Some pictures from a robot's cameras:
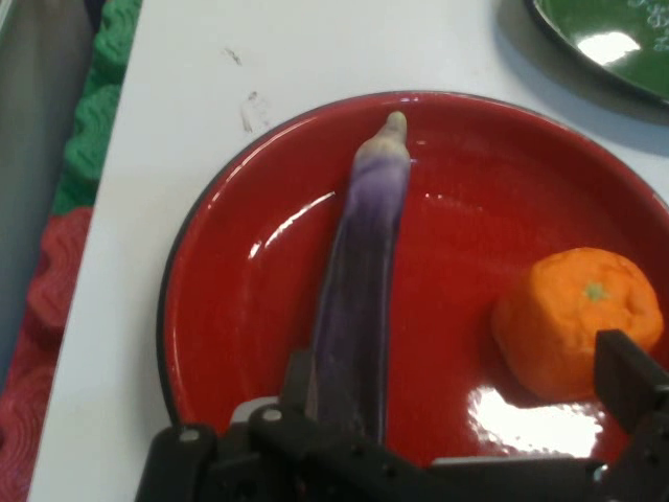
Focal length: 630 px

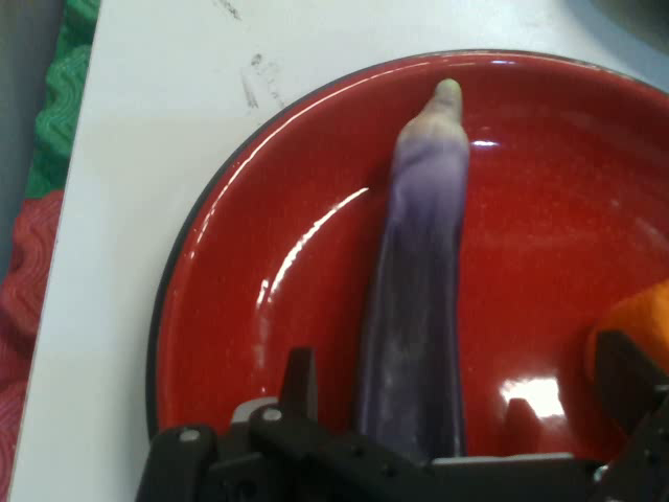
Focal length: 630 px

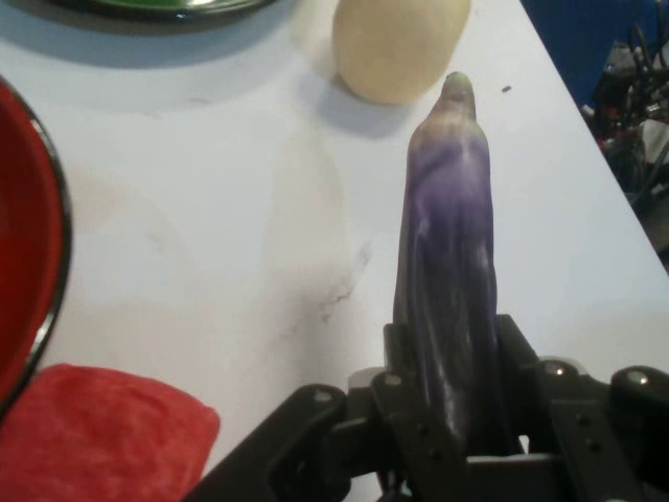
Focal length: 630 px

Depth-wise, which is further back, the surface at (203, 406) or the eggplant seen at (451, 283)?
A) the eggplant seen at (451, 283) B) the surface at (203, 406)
B
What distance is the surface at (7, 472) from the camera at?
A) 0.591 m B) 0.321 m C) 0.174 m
C
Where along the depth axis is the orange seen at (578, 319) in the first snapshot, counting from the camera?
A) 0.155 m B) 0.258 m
B
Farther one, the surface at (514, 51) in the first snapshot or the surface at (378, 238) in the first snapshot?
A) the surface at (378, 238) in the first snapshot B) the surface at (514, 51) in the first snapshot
B
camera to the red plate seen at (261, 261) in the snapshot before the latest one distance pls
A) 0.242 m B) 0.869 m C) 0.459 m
A
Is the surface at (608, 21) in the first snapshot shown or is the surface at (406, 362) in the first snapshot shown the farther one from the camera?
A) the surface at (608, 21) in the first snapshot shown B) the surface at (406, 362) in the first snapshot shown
A
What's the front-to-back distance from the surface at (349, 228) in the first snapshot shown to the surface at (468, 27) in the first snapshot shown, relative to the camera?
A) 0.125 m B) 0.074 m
A
